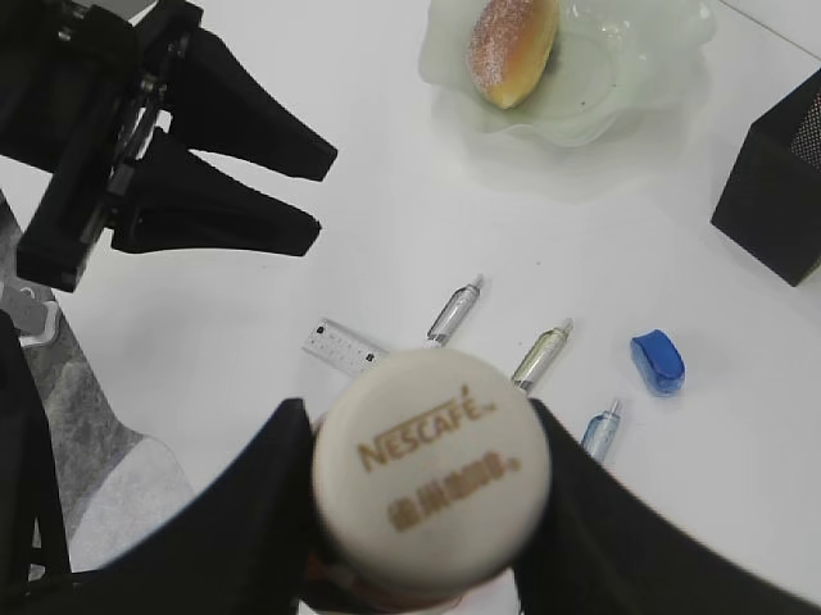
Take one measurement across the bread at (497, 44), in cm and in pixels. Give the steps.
Physical size ≈ 6.9 cm
Endpoints: (470, 36), (547, 59)
Size in the image = √((547 - 470)² + (59 - 36)²) = 80 px
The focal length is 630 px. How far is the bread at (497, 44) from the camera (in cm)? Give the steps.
Depth = focal length · physical size / size in the image = 630 · 6.9 / 80 = 54.3 cm
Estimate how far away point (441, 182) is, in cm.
52.8
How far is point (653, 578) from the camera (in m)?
0.065
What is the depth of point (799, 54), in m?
0.505
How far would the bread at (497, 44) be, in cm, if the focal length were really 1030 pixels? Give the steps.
Depth = focal length · physical size / size in the image = 1030 · 6.9 / 80 = 88.8 cm
